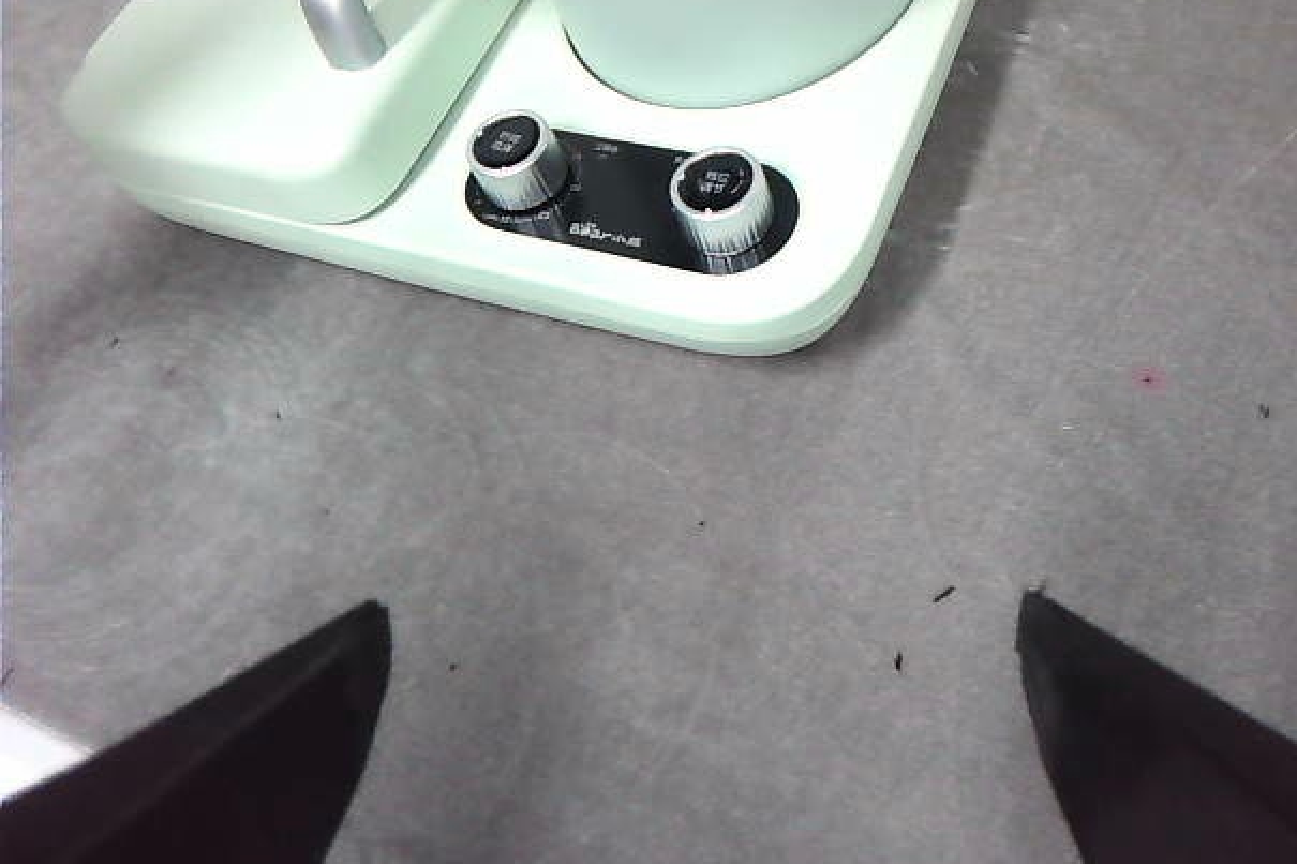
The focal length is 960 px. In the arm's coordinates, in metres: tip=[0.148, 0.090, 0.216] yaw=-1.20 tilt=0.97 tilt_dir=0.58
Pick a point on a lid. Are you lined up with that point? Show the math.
Lid: pixel (211, 99)
Where the gripper would land if lowered straight down: (890, 857)
Offset right in the picture ≈ -0.234 m
Offset up in the picture ≈ 0.268 m
Picture right, in the arm's axes = (cos(yaw), sin(yaw)) = (cos(-1.20), sin(-1.20)) = (0.362, -0.932)
Picture up, in the arm's axes = (-sin(yaw), cos(yaw)) = (0.932, 0.362)
Move = offset right × picture right + offset up × picture up = -0.234 × (0.362, -0.932) + 0.268 × (0.932, 0.362) = (0.165, 0.315) m
Goal = tip + move = (0.148, 0.090) + (0.165, 0.315) = (0.313, 0.405) m
Length of the move = √(0.165² + 0.315²) = 0.356 m
Lined up (within 0.02 m)? 0.356 ≥ 0.02, so no
